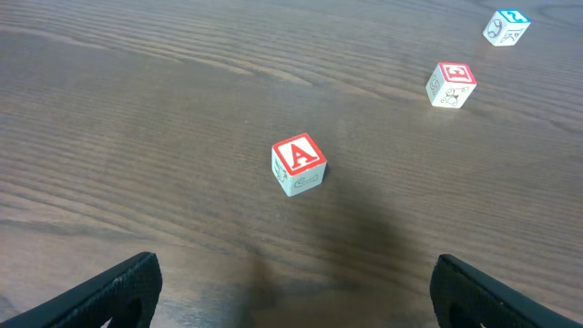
Query: width of the cube at (298,159)? I need it in inches. Use a full sentence.
Result: The breadth of the cube at (298,159) is about 1.5 inches.
